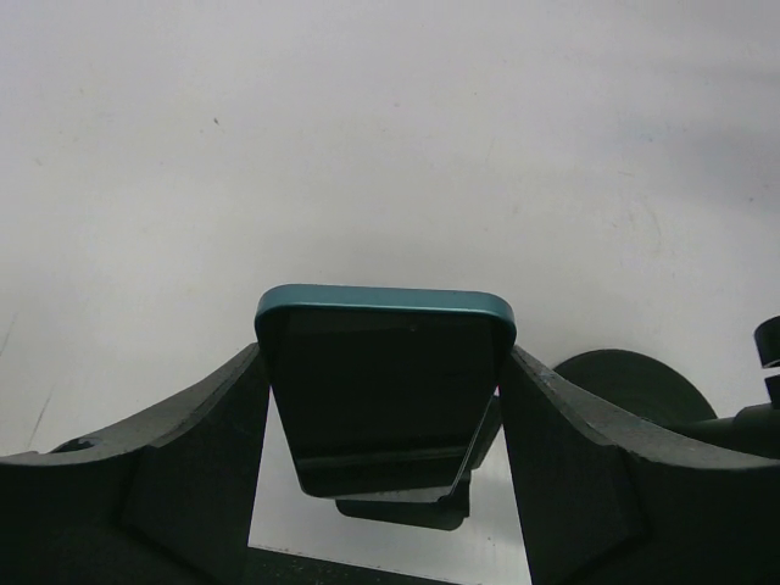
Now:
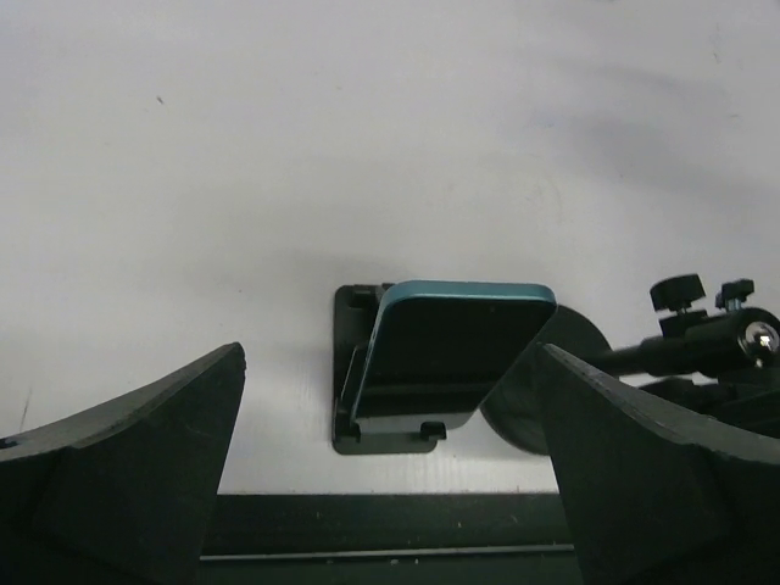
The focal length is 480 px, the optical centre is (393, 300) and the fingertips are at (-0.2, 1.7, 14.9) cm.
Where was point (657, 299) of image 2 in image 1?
[764, 348]
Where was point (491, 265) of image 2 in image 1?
[561, 302]
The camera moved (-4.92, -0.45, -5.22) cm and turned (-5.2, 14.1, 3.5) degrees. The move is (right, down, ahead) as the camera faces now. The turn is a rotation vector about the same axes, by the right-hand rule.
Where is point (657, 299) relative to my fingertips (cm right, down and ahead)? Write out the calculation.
In image 1: (764, 348)
Lens distortion: small
With the camera's turn undone = (764, 348) rotated by (5.2, -14.1, -3.5) degrees = (603, 284)
Disparity in x = 603 - 657 = -54 px
Pixels from centre = 603 - 393 = 210 px
Depth = (focal length * move right - pixels from centre * move ahead) / disparity = (480 * (-4.92) - 210 * (-5.22)) / (-54) = (-2361.6 - (-1096.2)) / (-54) = -1265.4 / (-54) = 23.4 cm
Right of the camera ≈ 13.1 cm
Down from the camera ≈ 0.0 cm
Offset = (right, down, depth) - fingertips = (13.1, 0.0, 23.4) - (-0.2, 1.7, 14.9) = (13.3, -1.7, 8.5) cm
Is that point where the fingertips would close? no
